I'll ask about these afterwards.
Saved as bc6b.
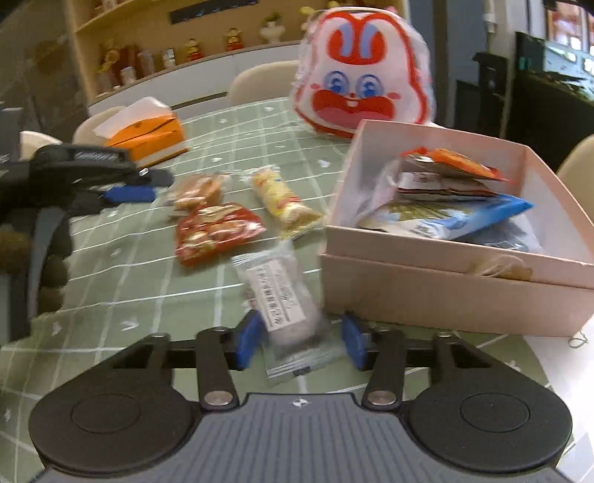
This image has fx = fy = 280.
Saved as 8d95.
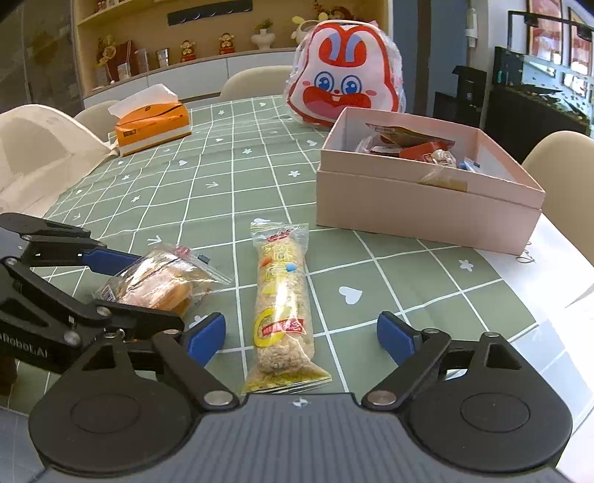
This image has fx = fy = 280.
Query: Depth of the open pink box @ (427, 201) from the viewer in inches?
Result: 7.7 in
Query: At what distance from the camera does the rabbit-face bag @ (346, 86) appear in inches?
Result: 15.9 in
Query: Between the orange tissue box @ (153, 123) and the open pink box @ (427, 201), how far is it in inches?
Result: 19.9 in
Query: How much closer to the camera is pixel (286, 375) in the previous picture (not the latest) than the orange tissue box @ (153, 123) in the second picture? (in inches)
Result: 11.8 in
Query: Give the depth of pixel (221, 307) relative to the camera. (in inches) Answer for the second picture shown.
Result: 6.8 in
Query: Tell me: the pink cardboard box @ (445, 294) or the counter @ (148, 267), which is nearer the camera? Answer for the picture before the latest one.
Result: the pink cardboard box
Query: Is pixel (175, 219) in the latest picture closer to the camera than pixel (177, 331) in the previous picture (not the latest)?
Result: no
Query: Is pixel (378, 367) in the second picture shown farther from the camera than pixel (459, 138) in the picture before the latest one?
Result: no
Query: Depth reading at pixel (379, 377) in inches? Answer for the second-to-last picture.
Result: 2.5 in
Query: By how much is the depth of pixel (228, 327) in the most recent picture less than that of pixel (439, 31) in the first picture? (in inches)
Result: 67.8 in
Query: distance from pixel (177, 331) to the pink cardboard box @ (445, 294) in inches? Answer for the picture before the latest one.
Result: 6.7 in
